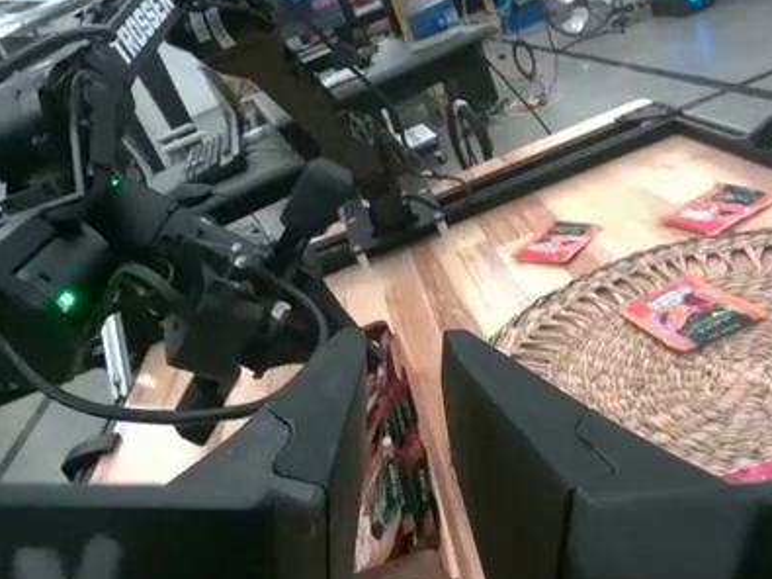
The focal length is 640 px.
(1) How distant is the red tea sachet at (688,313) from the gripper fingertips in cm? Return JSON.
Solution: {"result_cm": 43.2}
